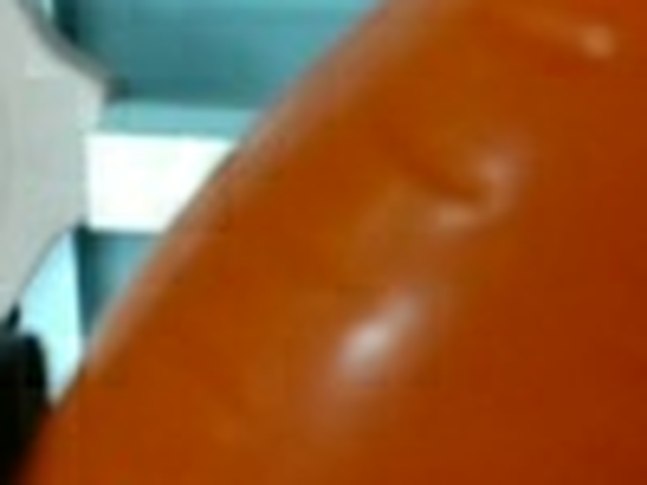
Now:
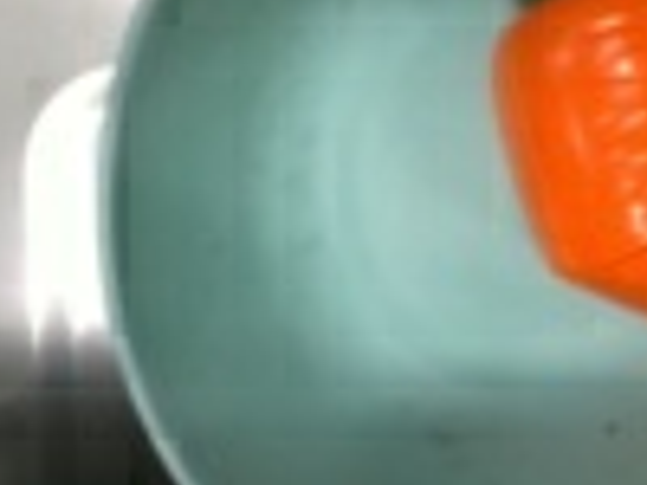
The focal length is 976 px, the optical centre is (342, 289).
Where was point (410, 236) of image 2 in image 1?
out of view
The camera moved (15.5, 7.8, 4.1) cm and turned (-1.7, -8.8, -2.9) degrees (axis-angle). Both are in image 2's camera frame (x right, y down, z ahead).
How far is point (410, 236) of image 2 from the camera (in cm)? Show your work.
In image 1: out of view, so can't triangulate
Estimated depth: about 16.5 cm
